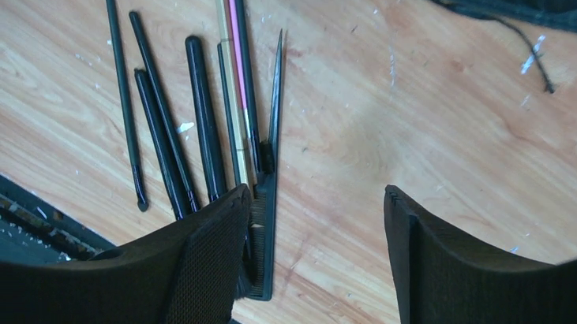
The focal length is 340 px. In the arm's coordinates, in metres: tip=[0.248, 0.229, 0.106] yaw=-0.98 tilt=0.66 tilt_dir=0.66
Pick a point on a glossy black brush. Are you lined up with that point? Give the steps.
Glossy black brush: at (117, 44)
Where the gripper would land if lowered vertically: (329, 149)
Error right in the image ≈ -0.145 m
Error up in the image ≈ 0.072 m
Image right, in the arm's axes = (cos(yaw), sin(yaw)) = (cos(-0.98), sin(-0.98)) = (0.557, -0.830)
Image up, in the arm's axes = (-sin(yaw), cos(yaw)) = (0.830, 0.557)
Move = error right × image right + error up × image up = -0.145 × (0.557, -0.830) + 0.072 × (0.830, 0.557) = (-0.021, 0.160) m
Goal = tip + move = (0.248, 0.229) + (-0.021, 0.160) = (0.227, 0.389) m
Distance to move = √((-0.021)² + 0.160²) = 0.161 m
Lined up (within 0.02 m)? 0.161 ≥ 0.02, so no
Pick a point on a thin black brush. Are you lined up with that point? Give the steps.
Thin black brush: at (156, 127)
Where the gripper would land if lowered vertically: (329, 149)
Error right in the image ≈ -0.121 m
Error up in the image ≈ 0.016 m
Image right, in the arm's axes = (cos(yaw), sin(yaw)) = (cos(-0.98), sin(-0.98)) = (0.557, -0.830)
Image up, in the arm's axes = (-sin(yaw), cos(yaw)) = (0.830, 0.557)
Move = error right × image right + error up × image up = -0.121 × (0.557, -0.830) + 0.016 × (0.830, 0.557) = (-0.054, 0.109) m
Goal = tip + move = (0.248, 0.229) + (-0.054, 0.109) = (0.194, 0.338) m
Distance to move = √((-0.054)² + 0.109²) = 0.122 m
Lined up (within 0.02 m)? 0.122 ≥ 0.02, so no
